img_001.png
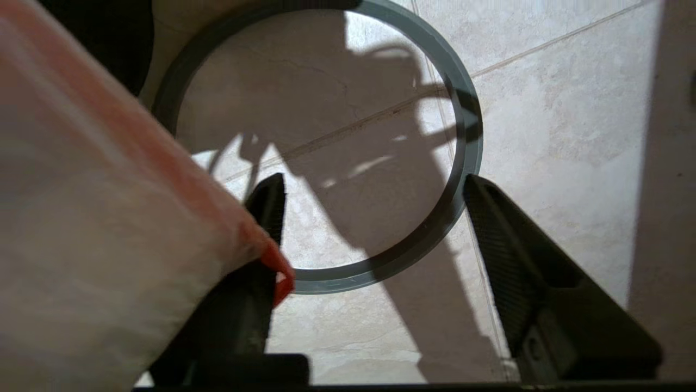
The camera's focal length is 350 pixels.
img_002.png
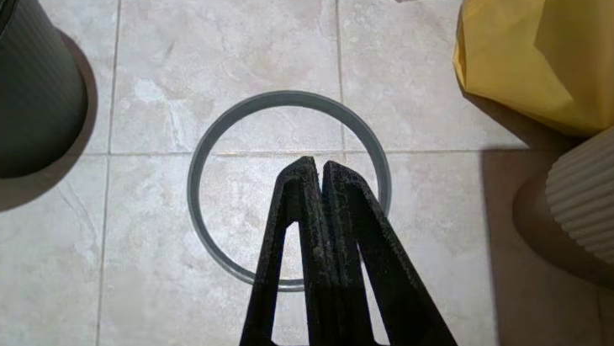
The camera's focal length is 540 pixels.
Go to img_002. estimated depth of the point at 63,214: 657 mm.
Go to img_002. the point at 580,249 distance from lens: 594 mm.
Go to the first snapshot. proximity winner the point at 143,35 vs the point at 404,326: The point at 143,35.
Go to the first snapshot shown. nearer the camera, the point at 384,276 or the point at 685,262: The point at 384,276.
